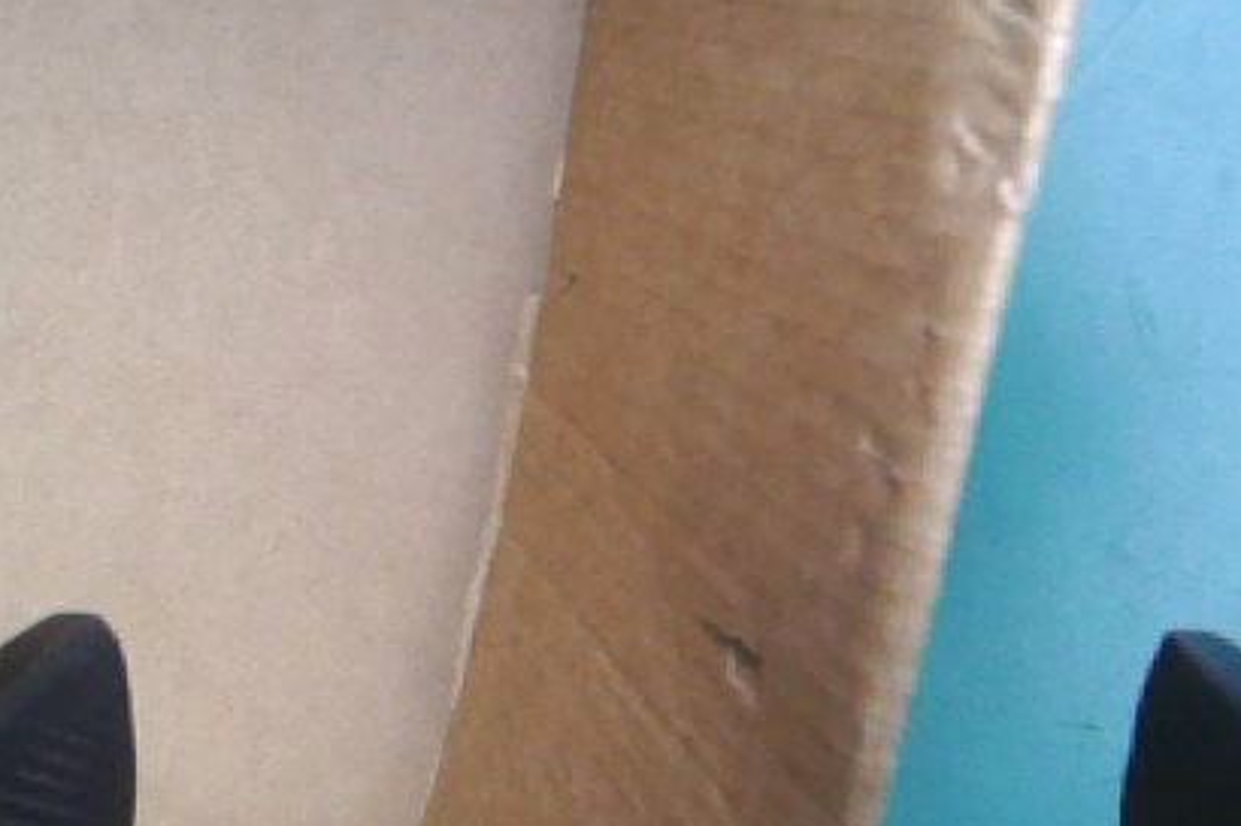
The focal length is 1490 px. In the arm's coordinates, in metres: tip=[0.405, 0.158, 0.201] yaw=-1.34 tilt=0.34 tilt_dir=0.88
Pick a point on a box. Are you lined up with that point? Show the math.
Box: pixel (146, 252)
Where the gripper would land: (776, 475)
Error right in the picture ≈ -0.103 m
Error up in the picture ≈ 0.032 m
Picture right, in the arm's axes = (cos(yaw), sin(yaw)) = (cos(-1.34), sin(-1.34)) = (0.229, -0.973)
Picture up, in the arm's axes = (-sin(yaw), cos(yaw)) = (0.973, 0.229)
Move = error right × picture right + error up × picture up = -0.103 × (0.229, -0.973) + 0.032 × (0.973, 0.229) = (0.008, 0.108) m
Target = tip + move = (0.405, 0.158) + (0.008, 0.108) = (0.413, 0.266) m
Distance to move = √(0.008² + 0.108²) = 0.108 m
Lined up (within 0.02 m)? 0.108 ≥ 0.02, so no
